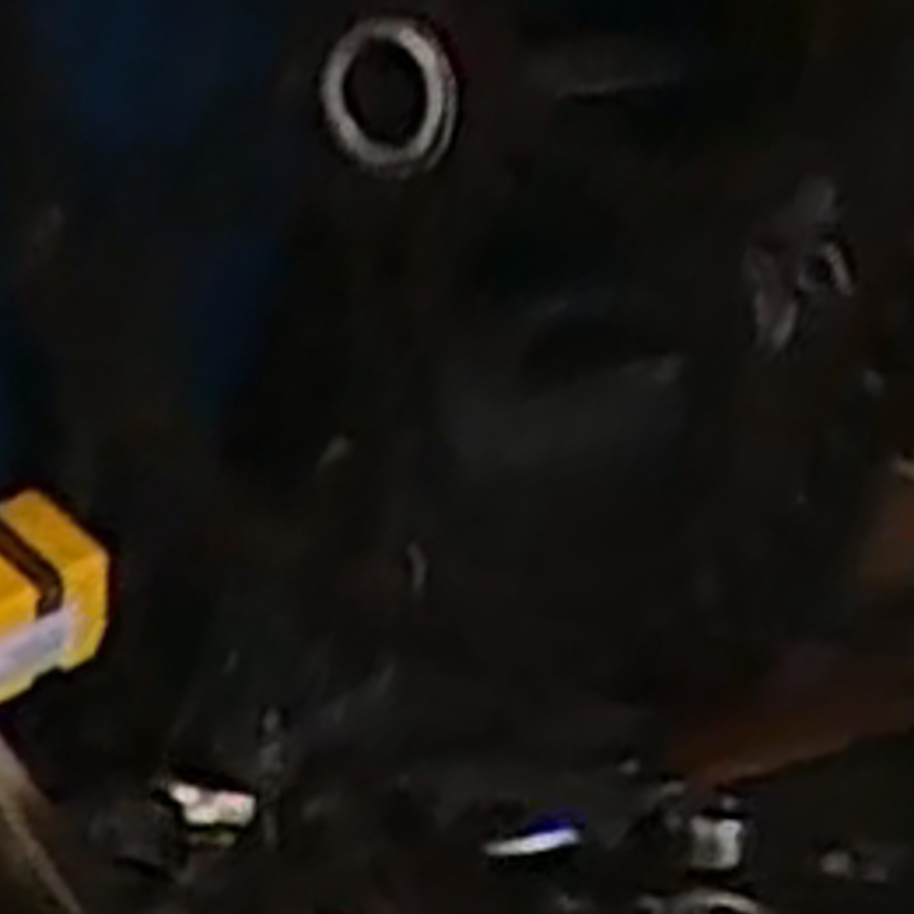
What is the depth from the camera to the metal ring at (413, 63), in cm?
47.0
